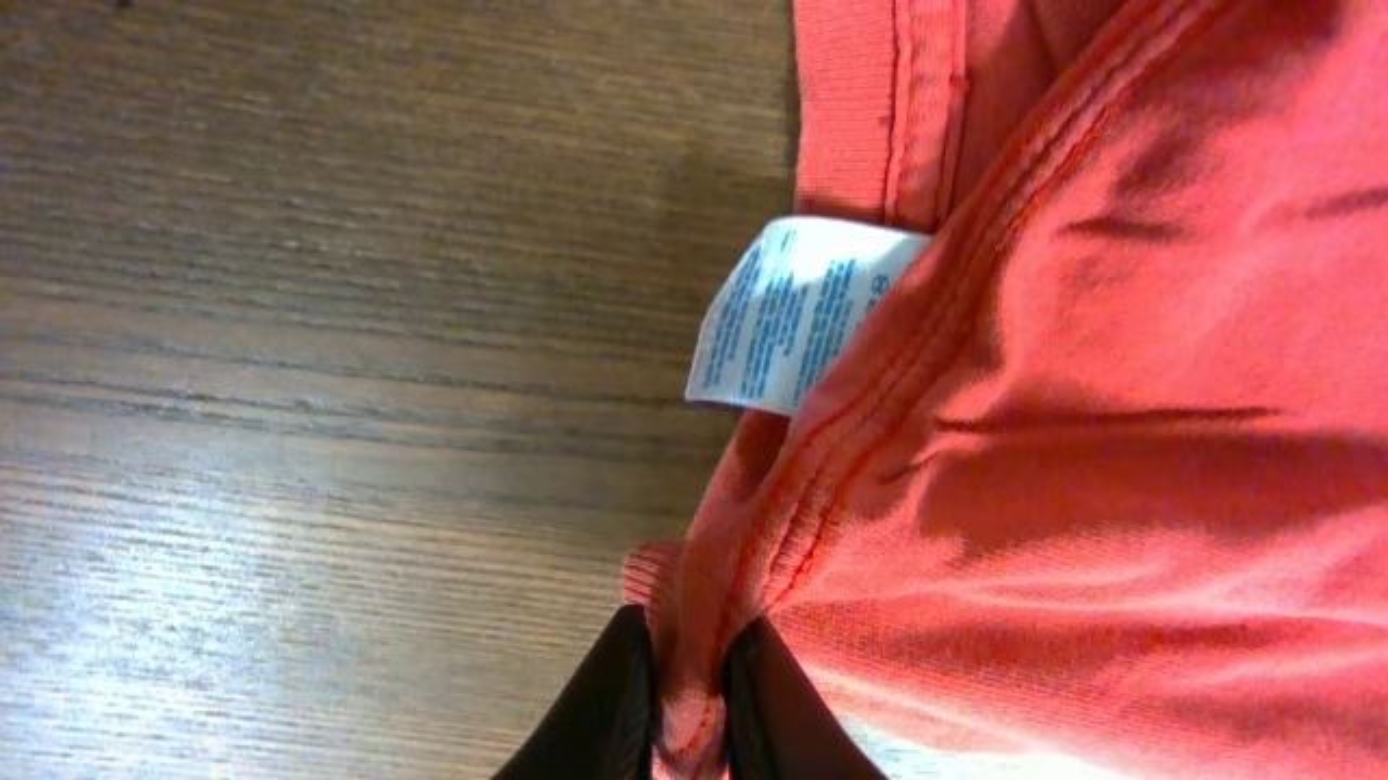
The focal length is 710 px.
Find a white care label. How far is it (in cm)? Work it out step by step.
Position in the image: (816, 271)
Edge pixels: (716, 399), (855, 224)
Apparent span = √((855 − 716)² + (399 − 224)²) = 223 px
Real span ≈ 3.6 cm
Depth = focal length × real span ÷ apparent span = 710 × 3.6 ÷ 223 = 11.5 cm
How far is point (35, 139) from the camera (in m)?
0.108
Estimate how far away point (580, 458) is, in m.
0.126
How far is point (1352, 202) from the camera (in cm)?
11.1
